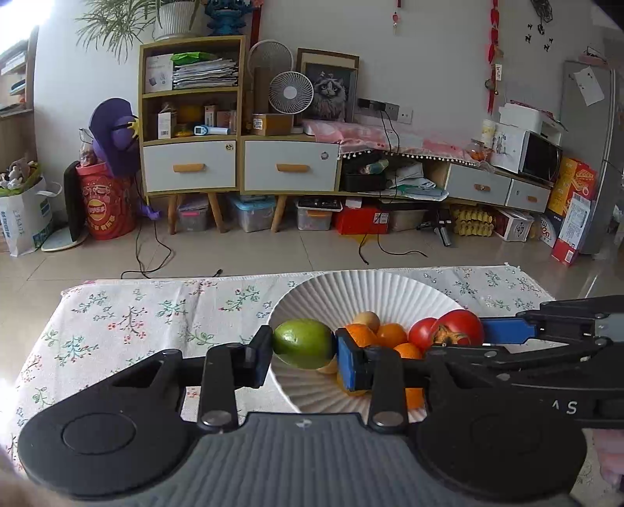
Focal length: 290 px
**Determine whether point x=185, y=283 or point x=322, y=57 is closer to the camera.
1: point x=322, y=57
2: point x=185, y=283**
2

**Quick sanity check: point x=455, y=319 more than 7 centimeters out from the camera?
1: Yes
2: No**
1

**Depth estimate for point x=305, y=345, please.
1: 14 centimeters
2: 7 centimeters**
1

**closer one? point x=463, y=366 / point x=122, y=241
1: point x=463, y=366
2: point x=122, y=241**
1

